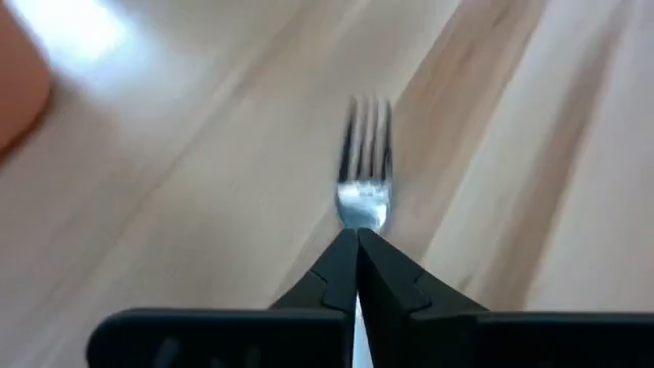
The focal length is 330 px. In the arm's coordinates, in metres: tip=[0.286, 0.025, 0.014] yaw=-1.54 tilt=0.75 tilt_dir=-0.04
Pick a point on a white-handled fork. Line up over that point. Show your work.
White-handled fork: pixel (364, 200)
Going straight down, the gripper lands at: (351, 257)
Error right in the image ≈ 0.006 m
Error up in the image ≈ 0.023 m
Image right, in the arm's axes = (cos(yaw), sin(yaw)) = (cos(-1.54), sin(-1.54)) = (0.031, -1.000)
Image up, in the arm's axes = (-sin(yaw), cos(yaw)) = (1.000, 0.031)
Move = error right × image right + error up × image up = 0.006 × (0.031, -1.000) + 0.023 × (1.000, 0.031) = (0.023, -0.005) m
New position = tip + move = (0.286, 0.025) + (0.023, -0.005) = (0.309, 0.020) m
Distance to move = √(0.023² + (-0.005)²) = 0.024 m
Lined up already (within 0.02 m)? 0.024 ≥ 0.02, so no
